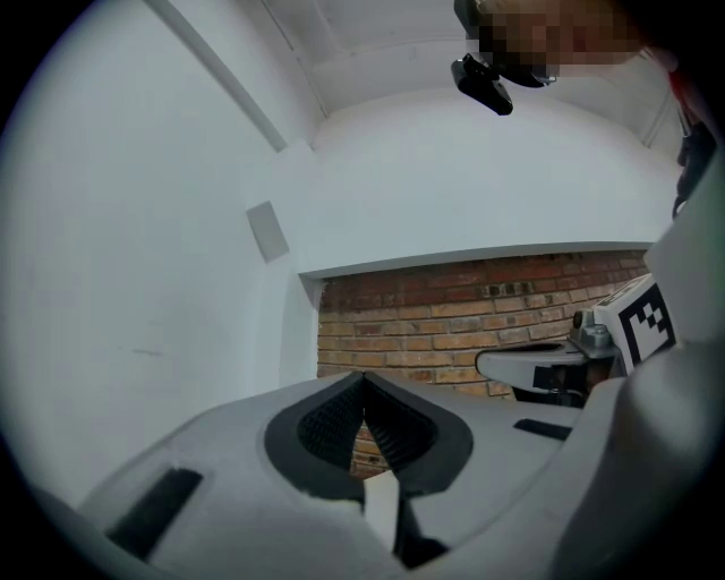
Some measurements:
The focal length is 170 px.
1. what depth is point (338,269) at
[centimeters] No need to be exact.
I'd say 65 centimeters.
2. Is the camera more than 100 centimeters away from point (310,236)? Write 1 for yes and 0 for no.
0
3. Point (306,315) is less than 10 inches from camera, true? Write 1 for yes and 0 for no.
0
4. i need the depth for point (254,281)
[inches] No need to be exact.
Looks like 25 inches.
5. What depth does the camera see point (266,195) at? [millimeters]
Close to 582 millimeters.
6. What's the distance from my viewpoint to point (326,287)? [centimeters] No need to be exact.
It's roughly 80 centimeters from the lens.
